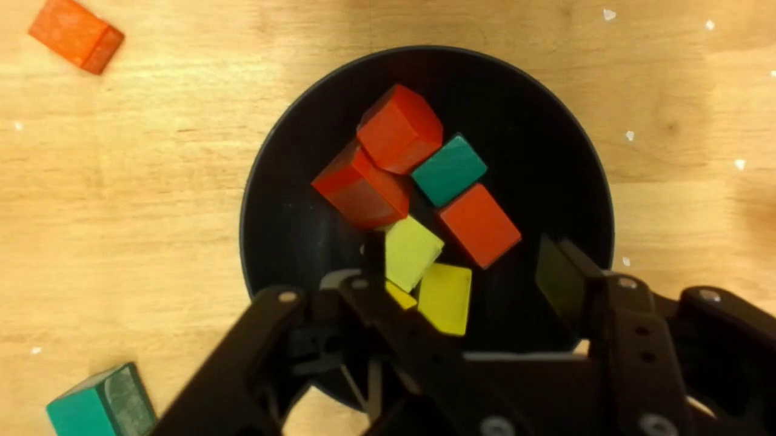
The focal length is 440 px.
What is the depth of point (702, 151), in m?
0.27
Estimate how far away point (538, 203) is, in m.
0.23
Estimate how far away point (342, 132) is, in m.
0.23
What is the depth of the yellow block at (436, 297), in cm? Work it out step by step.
True size ≈ 2.8 cm
Edge pixels: (418, 295), (469, 302)
Size in pixels = √((469 − 418)² + (302 − 295)²) = 51 px
Distance from the camera = focal length × true size ÷ size in pixels = 440 × 2.8 ÷ 51 = 24.2 cm
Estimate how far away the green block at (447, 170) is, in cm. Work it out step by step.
True size ≈ 2.4 cm
Edge pixels: (434, 154), (464, 190)
Size in pixels = √((464 − 434)² + (190 − 154)²) = 47 px
Distance from the camera = focal length × true size ÷ size in pixels = 440 × 2.4 ÷ 47 = 22.5 cm
